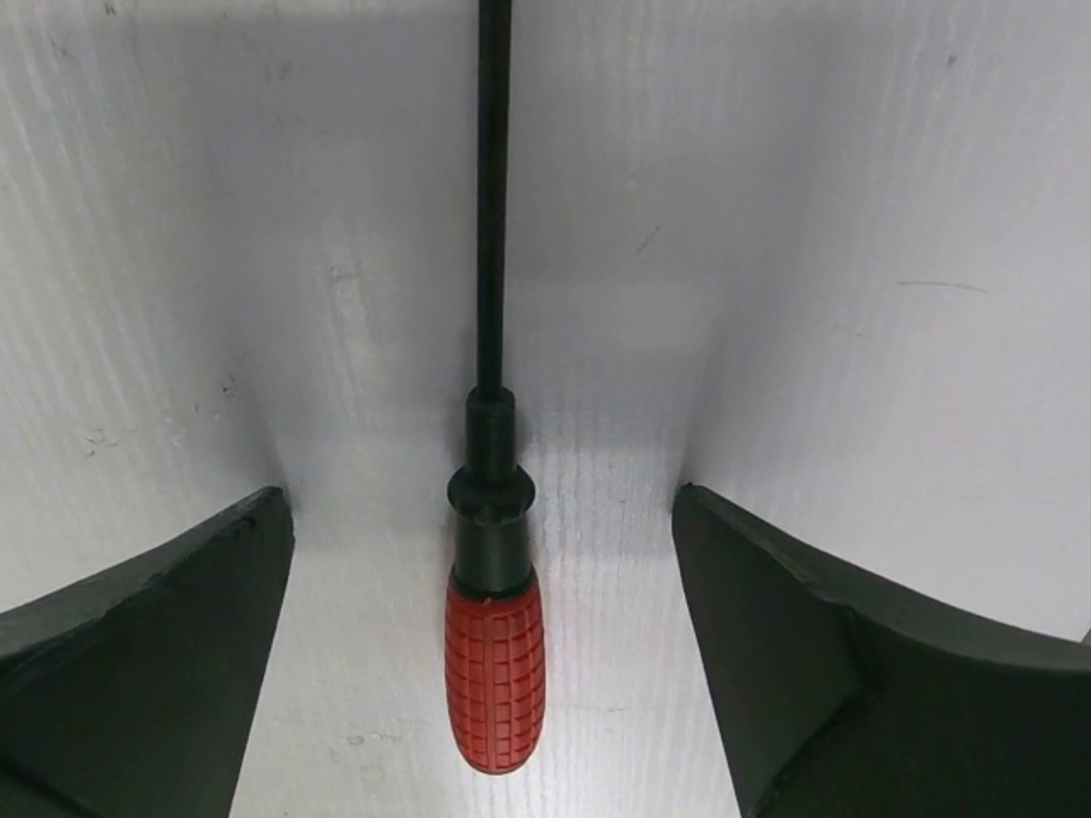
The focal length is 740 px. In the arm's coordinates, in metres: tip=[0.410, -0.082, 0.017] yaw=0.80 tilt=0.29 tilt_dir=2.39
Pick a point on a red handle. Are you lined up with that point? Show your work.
Red handle: pixel (496, 626)
Spot straight below the gripper: (483, 496)
Error right in the image ≈ 0.003 m
Error up in the image ≈ -0.018 m
Image right, in the arm's axes = (cos(yaw), sin(yaw)) = (cos(0.80), sin(0.80)) = (0.697, 0.717)
Image up, in the arm's axes = (-sin(yaw), cos(yaw)) = (-0.717, 0.697)
Move = error right × image right + error up × image up = 0.003 × (0.697, 0.717) + (-0.018) × (-0.717, 0.697) = (0.015, -0.010) m
New position = tip + move = (0.410, -0.082) + (0.015, -0.010) = (0.425, -0.092) m
Distance to move = √(0.015² + (-0.010)²) = 0.018 m
Lined up (within 0.02 m)? 0.018 < 0.02, so yes
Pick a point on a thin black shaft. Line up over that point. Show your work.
Thin black shaft: pixel (496, 38)
Spot straight below the gripper: (483, 496)
Error right in the image ≈ 0.003 m
Error up in the image ≈ 0.085 m
Image right, in the arm's axes = (cos(yaw), sin(yaw)) = (cos(0.80), sin(0.80)) = (0.697, 0.717)
Image up, in the arm's axes = (-sin(yaw), cos(yaw)) = (-0.717, 0.697)
Move = error right × image right + error up × image up = 0.003 × (0.697, 0.717) + 0.085 × (-0.717, 0.697) = (-0.059, 0.061) m
New position = tip + move = (0.410, -0.082) + (-0.059, 0.061) = (0.351, -0.021) m
Distance to move = √((-0.059)² + 0.061²) = 0.085 m
Lined up before moving (within 0.02 m)? 0.085 ≥ 0.02, so no
